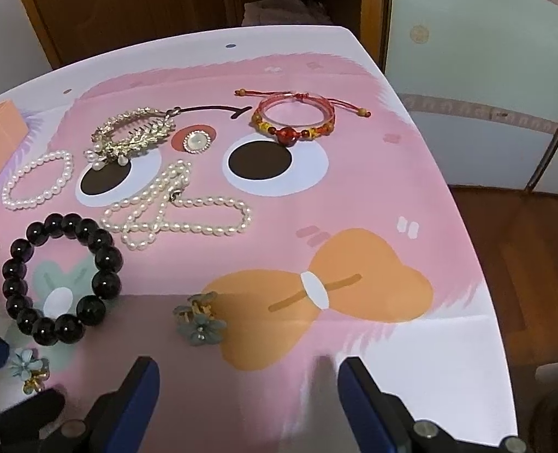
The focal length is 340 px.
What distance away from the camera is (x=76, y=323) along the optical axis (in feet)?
0.440

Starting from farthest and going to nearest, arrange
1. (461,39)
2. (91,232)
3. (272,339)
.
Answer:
(461,39) > (91,232) > (272,339)

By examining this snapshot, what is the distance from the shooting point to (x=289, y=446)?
10.9 centimetres

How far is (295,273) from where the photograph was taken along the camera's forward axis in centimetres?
16.1

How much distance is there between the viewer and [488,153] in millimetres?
990

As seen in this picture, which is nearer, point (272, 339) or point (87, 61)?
point (272, 339)

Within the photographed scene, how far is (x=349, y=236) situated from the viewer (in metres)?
0.174

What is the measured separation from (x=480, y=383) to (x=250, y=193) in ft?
0.525

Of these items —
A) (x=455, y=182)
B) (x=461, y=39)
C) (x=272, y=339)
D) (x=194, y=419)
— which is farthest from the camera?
(x=455, y=182)

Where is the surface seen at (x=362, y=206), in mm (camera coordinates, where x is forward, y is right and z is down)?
(187, 48, -12)

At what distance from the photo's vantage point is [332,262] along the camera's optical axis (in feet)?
0.537

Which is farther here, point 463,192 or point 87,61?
point 463,192

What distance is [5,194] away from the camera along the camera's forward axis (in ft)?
0.700

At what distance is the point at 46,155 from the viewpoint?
0.240 m

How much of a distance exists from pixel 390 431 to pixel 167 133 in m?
0.235

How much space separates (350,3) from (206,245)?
0.819m

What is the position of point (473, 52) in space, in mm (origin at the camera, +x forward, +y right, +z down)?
(711, 534, -492)

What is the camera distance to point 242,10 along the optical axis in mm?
1161

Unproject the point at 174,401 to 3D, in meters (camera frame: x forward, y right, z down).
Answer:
(0.121, -0.043, 0.073)

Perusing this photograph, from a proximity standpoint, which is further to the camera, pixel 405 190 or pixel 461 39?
pixel 461 39

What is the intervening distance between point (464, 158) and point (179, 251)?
112.7 centimetres

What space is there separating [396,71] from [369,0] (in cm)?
22.4

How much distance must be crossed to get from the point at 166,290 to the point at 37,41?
1.642 meters
